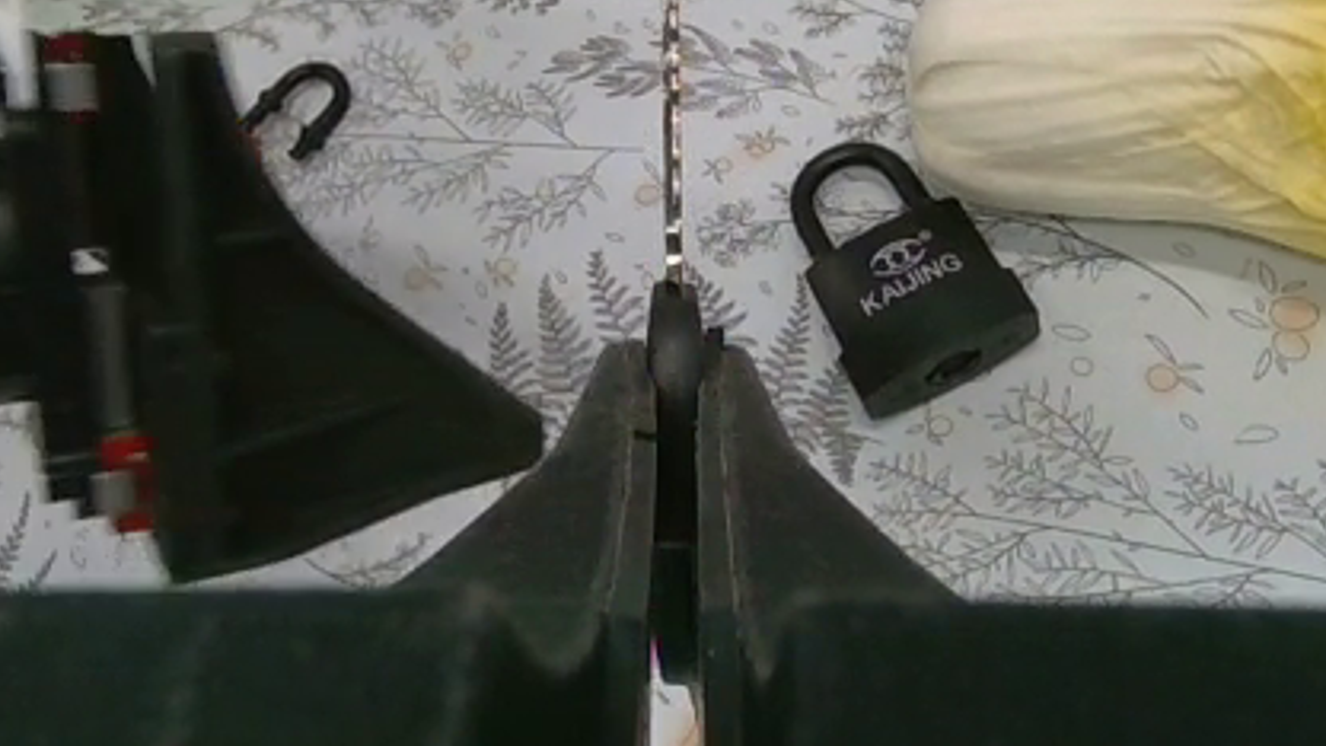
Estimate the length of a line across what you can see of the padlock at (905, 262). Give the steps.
Actual span ≈ 5.0 cm
Opposite edges: (822, 304), (973, 229)
Span in the image = √((973 - 822)² + (304 - 229)²) = 169 px
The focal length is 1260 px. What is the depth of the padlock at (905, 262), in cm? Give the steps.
Depth = focal length × actual span / span in the image = 1260 × 5.0 / 169 = 37.3 cm
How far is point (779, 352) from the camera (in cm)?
39.6
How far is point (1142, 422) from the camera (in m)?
0.357
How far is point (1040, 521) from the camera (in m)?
0.352
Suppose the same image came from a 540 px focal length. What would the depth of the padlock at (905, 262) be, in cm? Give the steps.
Depth = focal length × actual span / span in the image = 540 × 5.0 / 169 = 16.0 cm
